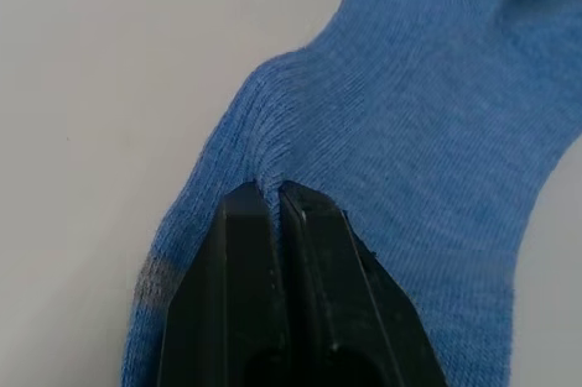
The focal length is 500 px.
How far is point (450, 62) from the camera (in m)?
0.137
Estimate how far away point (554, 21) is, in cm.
15.0
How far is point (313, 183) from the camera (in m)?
0.107
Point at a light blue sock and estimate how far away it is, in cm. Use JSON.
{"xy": [457, 69], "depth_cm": 13.6}
